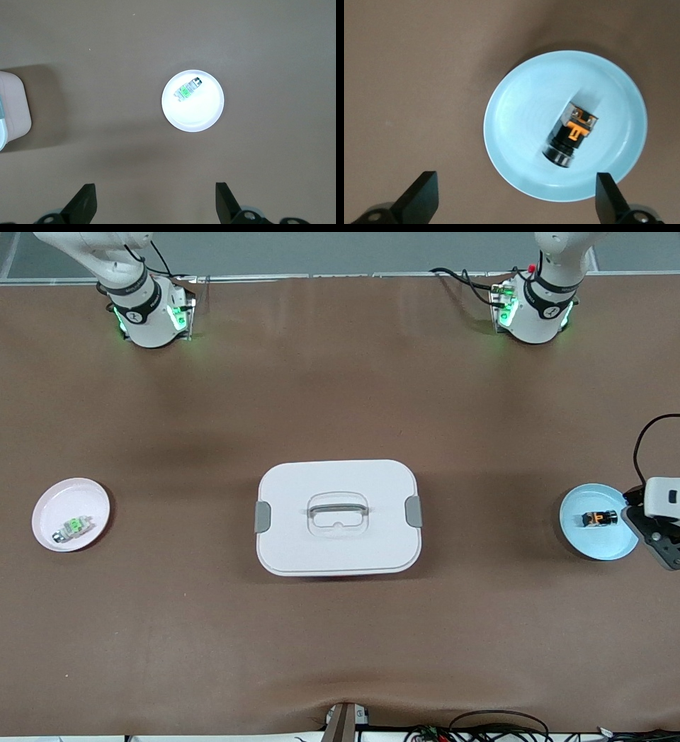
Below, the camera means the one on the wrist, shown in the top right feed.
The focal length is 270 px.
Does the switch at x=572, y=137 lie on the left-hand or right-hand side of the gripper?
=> right
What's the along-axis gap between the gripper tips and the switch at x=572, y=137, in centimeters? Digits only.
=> 11.9
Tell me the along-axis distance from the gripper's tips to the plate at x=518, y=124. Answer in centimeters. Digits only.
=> 15.0
